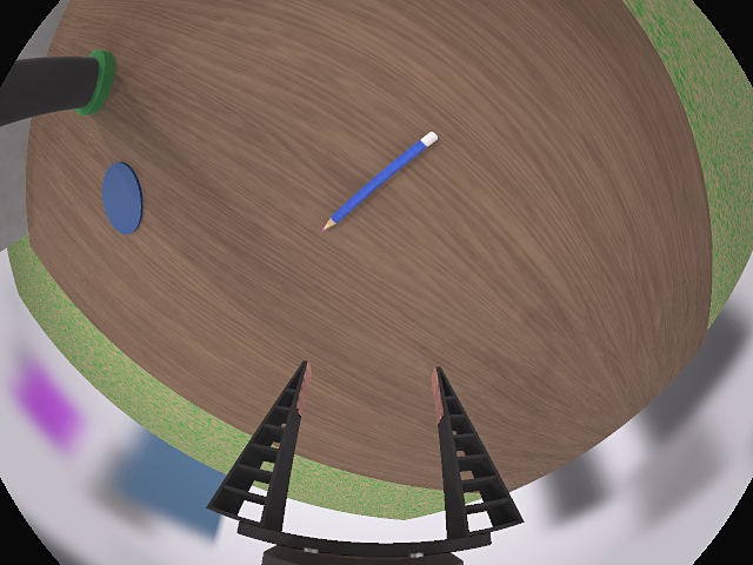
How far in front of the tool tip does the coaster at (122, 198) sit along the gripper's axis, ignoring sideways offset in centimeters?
Around 12.7 cm
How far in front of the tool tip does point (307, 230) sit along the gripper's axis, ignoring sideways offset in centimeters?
Around 12.7 cm
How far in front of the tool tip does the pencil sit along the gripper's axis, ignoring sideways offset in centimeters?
Around 12.2 cm
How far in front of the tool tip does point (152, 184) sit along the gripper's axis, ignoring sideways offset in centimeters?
Around 13.1 cm
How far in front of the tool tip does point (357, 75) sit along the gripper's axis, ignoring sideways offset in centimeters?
Around 13.5 cm
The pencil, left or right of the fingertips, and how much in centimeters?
Right 0.4 cm
